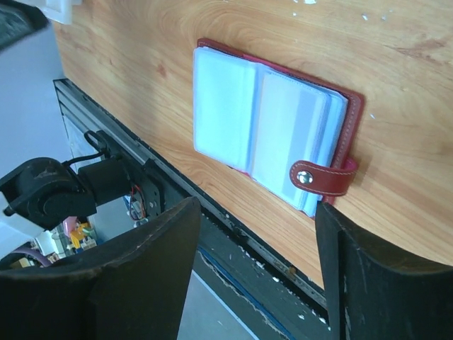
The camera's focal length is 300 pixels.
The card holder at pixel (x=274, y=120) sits 9 inches from the camera.
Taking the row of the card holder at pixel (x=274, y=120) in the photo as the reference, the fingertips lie below it.
